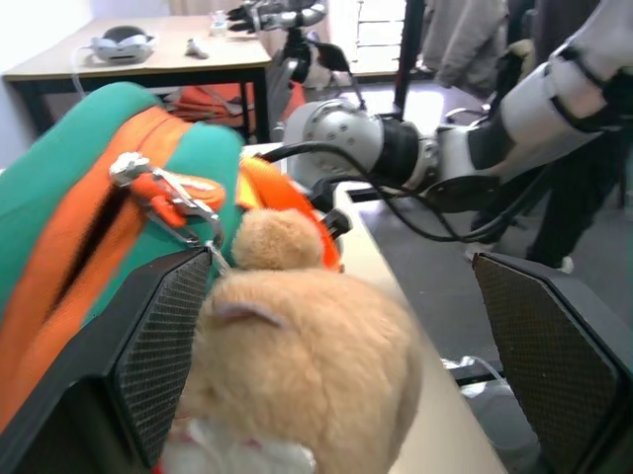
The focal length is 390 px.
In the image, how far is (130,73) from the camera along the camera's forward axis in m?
0.925

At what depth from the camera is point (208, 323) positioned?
0.103 metres

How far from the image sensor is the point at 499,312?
0.092 meters

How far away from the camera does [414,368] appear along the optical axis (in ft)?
0.359

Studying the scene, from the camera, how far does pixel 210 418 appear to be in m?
0.102

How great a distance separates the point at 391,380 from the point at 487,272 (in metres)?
0.038

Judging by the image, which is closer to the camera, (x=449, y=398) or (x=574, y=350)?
(x=574, y=350)

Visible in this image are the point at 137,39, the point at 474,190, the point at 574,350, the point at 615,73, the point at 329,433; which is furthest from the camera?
the point at 137,39

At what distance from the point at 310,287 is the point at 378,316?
0.021 meters

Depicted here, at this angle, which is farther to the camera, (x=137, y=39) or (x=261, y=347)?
(x=137, y=39)

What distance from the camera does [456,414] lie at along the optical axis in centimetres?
31.2

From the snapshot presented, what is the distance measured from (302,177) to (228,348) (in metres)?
0.247

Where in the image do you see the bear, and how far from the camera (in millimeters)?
(296, 336), 101 millimeters

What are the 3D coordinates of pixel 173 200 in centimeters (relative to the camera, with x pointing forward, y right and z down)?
(11.3, -4.1, -1.1)

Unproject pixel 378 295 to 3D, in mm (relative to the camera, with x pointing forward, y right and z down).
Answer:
(116, 18, 17)

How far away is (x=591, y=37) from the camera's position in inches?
9.63

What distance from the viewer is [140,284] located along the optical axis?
2.88 inches

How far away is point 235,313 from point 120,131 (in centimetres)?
7.8
